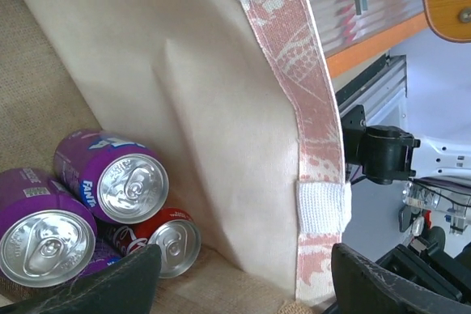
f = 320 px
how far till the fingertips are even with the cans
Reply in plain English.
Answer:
The axial distance from the jaws to the cans is 3.3 inches.
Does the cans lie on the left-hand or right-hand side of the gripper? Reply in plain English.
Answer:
Aligning the TCP with the cans requires a shift to the left.
